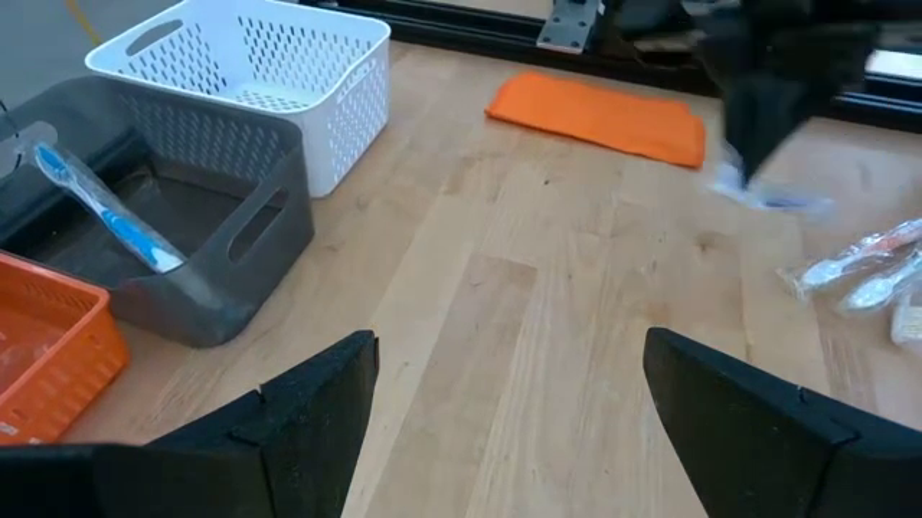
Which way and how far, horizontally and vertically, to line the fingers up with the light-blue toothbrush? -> 277mm left / 8mm up
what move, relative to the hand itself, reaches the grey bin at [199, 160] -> 222mm left / 7mm up / 276mm forward
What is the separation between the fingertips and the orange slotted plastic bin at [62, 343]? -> 239mm
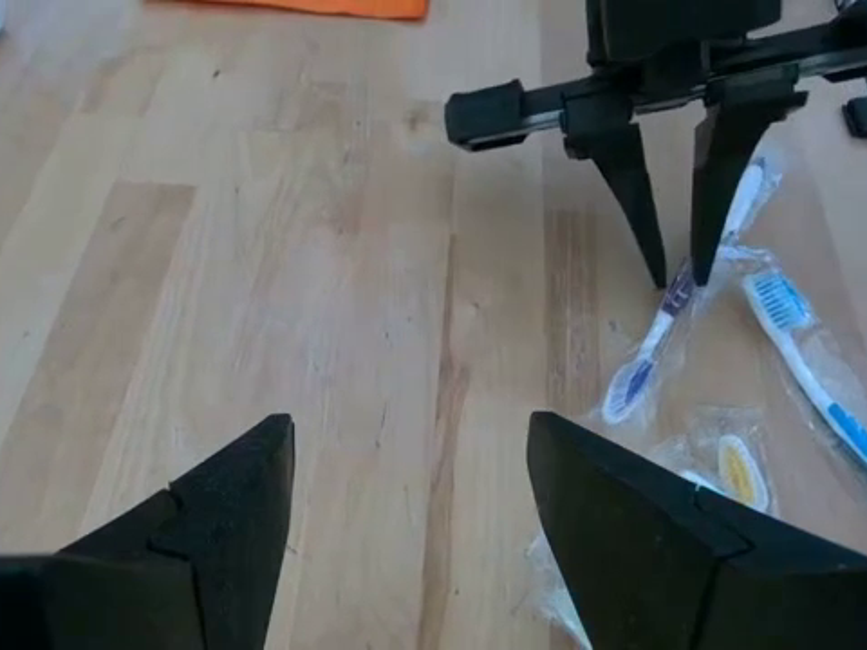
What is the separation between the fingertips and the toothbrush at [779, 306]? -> 238mm
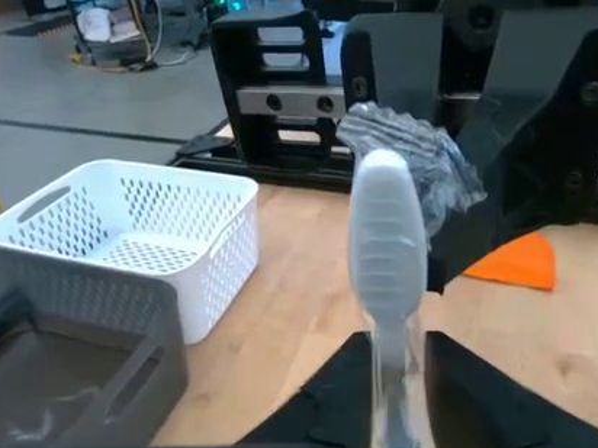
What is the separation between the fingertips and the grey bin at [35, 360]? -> 383mm
